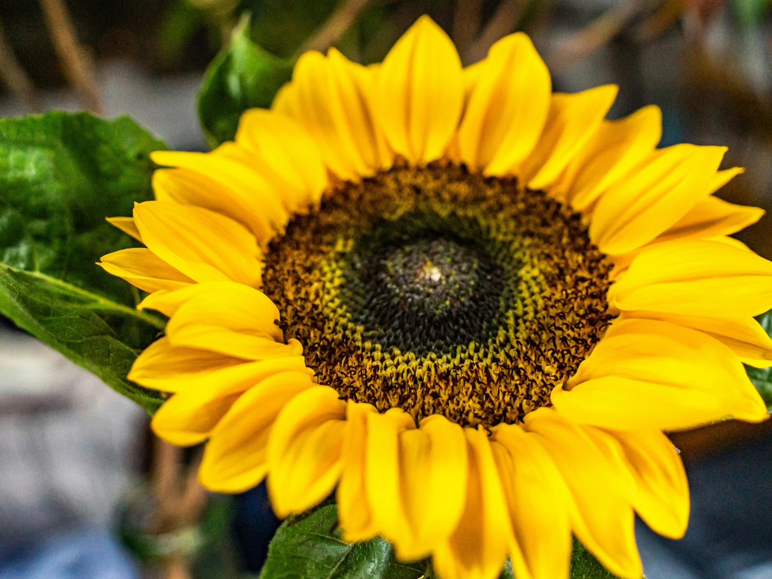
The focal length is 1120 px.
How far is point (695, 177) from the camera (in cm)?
22.9
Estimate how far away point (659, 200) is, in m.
0.236
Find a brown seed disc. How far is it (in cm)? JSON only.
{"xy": [440, 294], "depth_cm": 25.6}
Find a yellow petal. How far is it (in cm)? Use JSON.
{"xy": [657, 381], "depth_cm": 21.0}
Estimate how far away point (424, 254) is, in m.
0.266
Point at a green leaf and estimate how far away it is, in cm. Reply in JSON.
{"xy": [49, 233], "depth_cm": 23.9}
